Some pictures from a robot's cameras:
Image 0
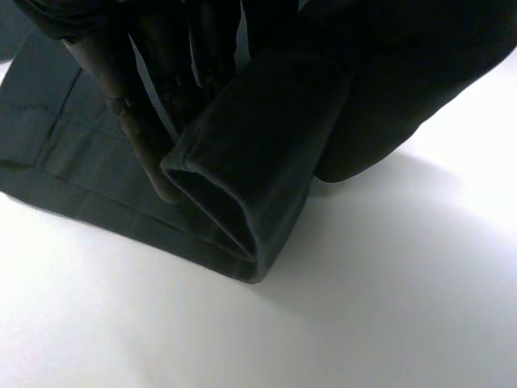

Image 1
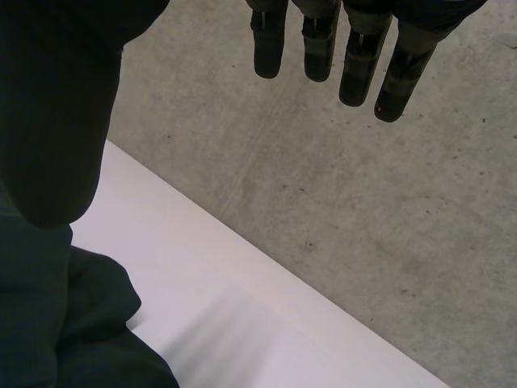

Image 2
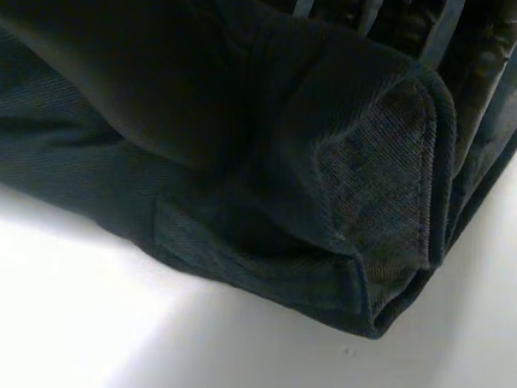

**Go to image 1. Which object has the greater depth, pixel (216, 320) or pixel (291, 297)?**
pixel (291, 297)

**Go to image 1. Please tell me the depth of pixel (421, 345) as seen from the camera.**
around 24.3 inches

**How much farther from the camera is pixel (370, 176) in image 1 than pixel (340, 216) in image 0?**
16.9 inches

